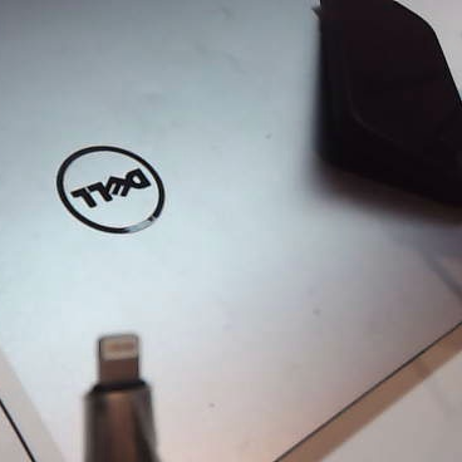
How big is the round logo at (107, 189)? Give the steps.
Physical size: about 4.0 cm
Edge pixels: (58, 189), (163, 189)
Size in the image = 163 - 58 = 105 px
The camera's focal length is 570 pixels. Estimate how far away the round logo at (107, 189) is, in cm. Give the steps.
Depth = focal length * physical size / size in the image = 570 * 4.0 / 105 = 21.7 cm
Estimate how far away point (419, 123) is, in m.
0.264
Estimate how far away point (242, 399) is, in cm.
18.9
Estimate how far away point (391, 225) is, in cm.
24.6
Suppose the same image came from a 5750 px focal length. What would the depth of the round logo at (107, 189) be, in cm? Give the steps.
Depth = focal length * physical size / size in the image = 5750 * 4.0 / 105 = 219.0 cm
